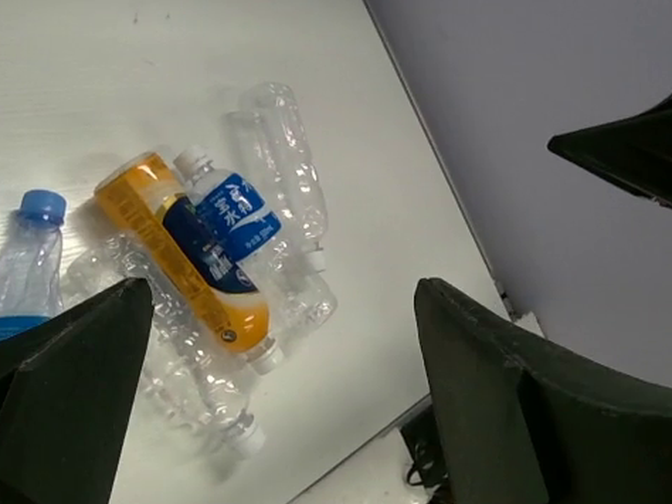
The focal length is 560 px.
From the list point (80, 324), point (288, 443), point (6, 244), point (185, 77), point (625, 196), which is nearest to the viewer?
point (80, 324)

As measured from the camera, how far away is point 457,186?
3.061ft

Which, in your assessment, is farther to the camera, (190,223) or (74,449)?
(190,223)

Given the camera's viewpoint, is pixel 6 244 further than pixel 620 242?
No

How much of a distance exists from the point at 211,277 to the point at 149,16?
0.312 metres

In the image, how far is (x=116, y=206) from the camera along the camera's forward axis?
438 mm

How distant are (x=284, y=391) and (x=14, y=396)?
0.479 meters

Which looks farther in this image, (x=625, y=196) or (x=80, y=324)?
(x=625, y=196)

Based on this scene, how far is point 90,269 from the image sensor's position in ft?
1.446

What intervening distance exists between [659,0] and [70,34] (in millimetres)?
706

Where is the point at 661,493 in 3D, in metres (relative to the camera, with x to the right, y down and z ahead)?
(0.032, 0.023, 0.056)

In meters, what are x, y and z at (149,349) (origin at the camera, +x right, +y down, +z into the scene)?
(-0.146, 0.077, 0.430)

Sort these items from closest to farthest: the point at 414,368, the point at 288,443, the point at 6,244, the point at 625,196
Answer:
the point at 6,244, the point at 288,443, the point at 414,368, the point at 625,196

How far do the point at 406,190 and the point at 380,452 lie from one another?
363 mm

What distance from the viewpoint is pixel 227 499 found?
0.469 m

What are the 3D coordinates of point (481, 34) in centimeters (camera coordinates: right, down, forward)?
(22.6, -33.9, 86.2)

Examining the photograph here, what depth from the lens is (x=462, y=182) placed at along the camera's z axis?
0.937 metres

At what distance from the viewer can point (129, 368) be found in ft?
0.427

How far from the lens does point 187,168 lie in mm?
504

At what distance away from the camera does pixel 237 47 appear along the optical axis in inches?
25.69

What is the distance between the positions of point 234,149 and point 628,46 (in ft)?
1.792

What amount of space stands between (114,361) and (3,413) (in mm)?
44

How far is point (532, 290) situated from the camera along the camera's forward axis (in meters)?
0.908
